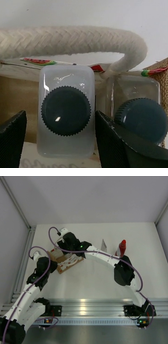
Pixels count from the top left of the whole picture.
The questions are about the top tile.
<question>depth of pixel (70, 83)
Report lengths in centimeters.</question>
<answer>13.8</answer>
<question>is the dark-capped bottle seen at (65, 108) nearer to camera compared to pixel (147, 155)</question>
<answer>no</answer>
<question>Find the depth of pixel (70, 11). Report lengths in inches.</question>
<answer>12.9</answer>
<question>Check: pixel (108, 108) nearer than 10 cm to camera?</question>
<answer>no</answer>
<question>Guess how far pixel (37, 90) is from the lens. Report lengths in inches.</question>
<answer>11.5</answer>
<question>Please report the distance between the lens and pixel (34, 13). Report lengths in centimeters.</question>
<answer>31.9</answer>
